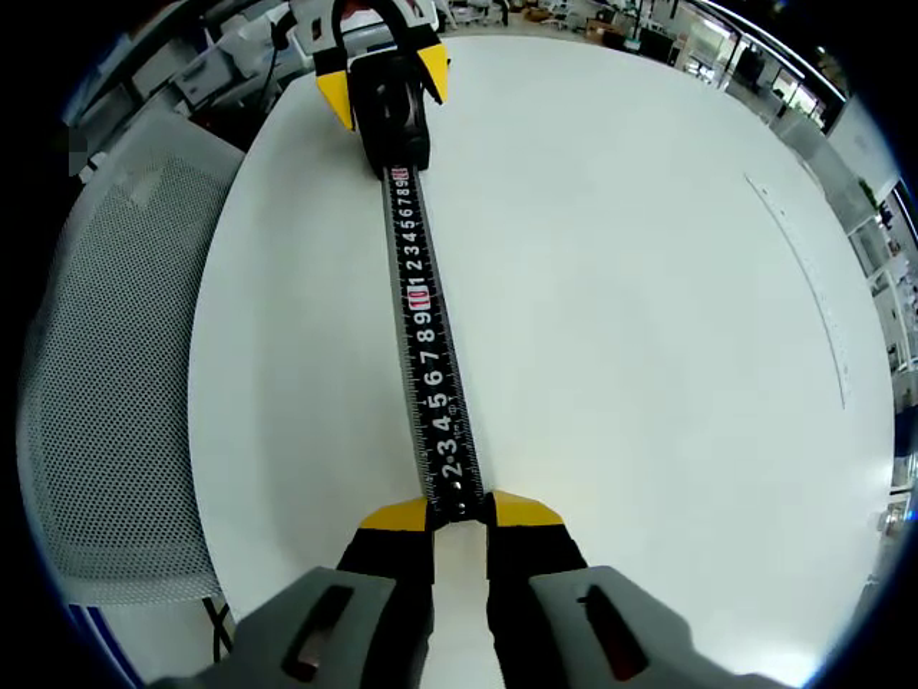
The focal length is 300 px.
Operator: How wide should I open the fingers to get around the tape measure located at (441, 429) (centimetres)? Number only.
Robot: 2.2
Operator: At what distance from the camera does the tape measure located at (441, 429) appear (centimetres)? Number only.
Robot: 12.2
